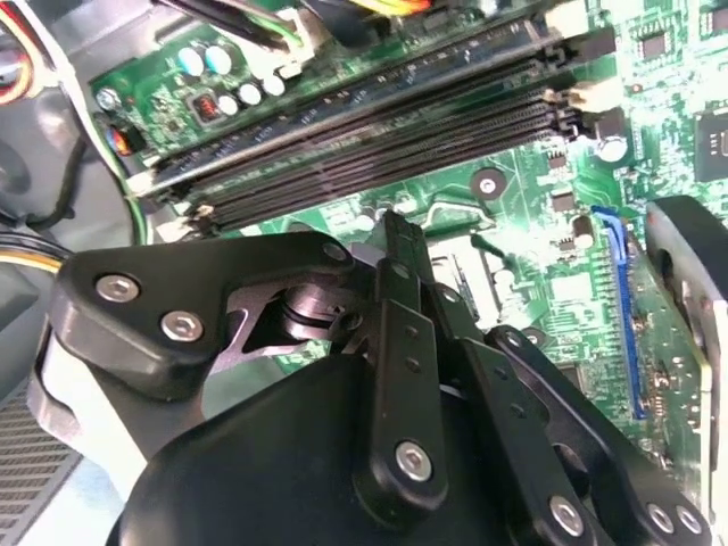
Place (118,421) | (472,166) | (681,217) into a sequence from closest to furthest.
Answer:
(118,421) → (681,217) → (472,166)

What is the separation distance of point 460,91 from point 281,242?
0.073m

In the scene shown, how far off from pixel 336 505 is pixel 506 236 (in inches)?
5.02

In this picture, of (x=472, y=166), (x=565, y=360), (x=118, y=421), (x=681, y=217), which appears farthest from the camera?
(x=565, y=360)

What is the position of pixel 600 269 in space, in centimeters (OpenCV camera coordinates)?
(8.8, -0.1, 16.5)

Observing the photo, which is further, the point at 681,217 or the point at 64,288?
the point at 681,217

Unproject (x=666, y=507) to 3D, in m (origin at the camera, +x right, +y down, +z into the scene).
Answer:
(0.056, 0.044, 0.082)

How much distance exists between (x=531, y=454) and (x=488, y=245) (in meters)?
0.105

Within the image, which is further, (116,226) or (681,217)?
(116,226)

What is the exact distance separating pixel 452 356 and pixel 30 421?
0.176 meters

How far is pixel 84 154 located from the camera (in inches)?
7.61

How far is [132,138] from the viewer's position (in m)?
0.167

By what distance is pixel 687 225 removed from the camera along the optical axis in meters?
0.108

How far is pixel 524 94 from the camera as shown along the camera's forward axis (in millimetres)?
133

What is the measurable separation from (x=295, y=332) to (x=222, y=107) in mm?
81

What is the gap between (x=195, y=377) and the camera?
0.073m

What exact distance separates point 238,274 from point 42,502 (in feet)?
0.352

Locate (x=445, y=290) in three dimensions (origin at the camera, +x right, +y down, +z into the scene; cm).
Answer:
(2.3, 0.6, 12.5)

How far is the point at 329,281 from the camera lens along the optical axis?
0.358ft

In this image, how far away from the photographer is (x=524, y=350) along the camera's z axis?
117mm

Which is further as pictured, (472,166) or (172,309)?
(472,166)

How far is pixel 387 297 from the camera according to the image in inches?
4.08

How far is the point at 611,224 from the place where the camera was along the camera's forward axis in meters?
0.140
